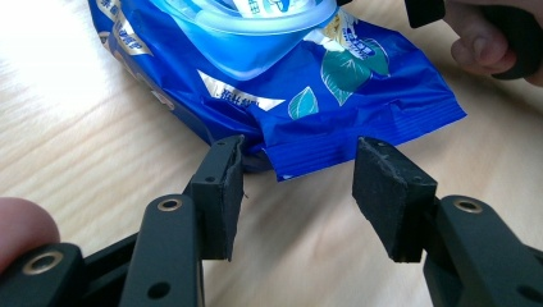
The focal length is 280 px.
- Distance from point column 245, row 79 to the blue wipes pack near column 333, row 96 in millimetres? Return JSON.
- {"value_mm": 44}
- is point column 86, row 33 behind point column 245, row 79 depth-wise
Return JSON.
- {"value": true}
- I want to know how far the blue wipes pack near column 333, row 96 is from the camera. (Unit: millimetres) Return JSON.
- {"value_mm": 135}
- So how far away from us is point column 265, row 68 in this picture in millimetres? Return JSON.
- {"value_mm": 129}
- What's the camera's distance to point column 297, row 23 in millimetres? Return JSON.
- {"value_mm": 136}
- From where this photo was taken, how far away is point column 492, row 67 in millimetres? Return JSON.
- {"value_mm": 171}
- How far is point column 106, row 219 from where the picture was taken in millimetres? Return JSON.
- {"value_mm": 111}
